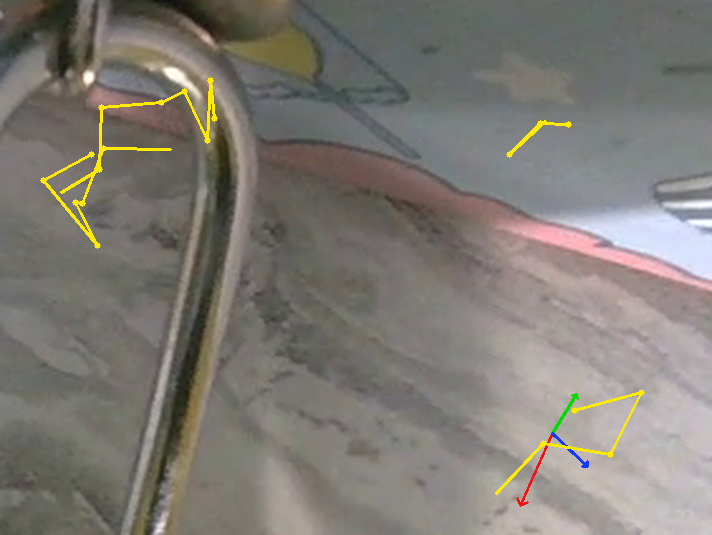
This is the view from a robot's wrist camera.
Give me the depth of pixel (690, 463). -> 10.1 cm.
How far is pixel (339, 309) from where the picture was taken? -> 9.7 cm.
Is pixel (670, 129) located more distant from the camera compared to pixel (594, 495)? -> No.
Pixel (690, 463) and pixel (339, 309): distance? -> 3.8 cm.
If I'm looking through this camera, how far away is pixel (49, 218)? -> 9.3 cm.
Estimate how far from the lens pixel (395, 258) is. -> 9.9 cm.
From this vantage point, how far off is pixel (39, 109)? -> 9.4 cm.
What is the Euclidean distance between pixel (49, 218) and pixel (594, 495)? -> 6.0 cm.
